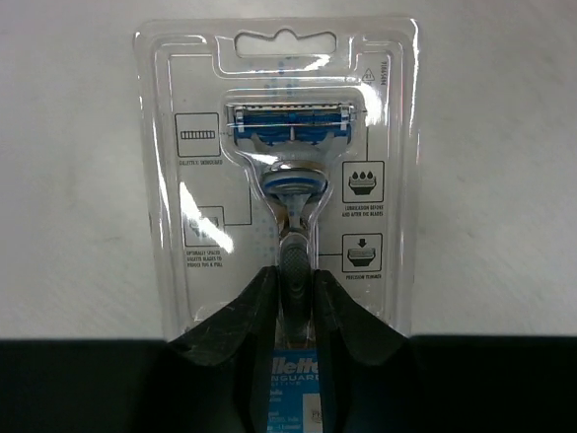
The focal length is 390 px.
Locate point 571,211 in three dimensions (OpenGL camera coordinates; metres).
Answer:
(0.116, 0.002, -0.155)

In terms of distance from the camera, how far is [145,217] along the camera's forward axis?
0.513 feet

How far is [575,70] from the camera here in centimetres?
14.4

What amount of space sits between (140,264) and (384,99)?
0.117 metres

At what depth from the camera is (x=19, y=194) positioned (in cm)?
15.5

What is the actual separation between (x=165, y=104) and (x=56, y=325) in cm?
10.5

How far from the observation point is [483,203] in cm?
15.5

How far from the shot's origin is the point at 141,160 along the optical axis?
15.2cm

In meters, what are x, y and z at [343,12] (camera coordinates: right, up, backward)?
(0.020, 0.074, -0.141)

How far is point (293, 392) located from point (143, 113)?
118mm

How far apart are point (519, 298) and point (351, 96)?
0.111 m

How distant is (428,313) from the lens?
16.4cm

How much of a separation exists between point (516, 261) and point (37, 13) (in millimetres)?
208

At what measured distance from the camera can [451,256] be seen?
159 mm

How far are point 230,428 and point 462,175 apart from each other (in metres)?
0.127

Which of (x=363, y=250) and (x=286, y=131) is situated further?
(x=363, y=250)

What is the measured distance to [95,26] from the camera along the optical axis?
5.59 inches

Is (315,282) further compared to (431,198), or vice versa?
(431,198)

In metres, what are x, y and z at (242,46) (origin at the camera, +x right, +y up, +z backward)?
(-0.017, 0.062, -0.143)

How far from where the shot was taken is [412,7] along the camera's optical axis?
0.460 feet
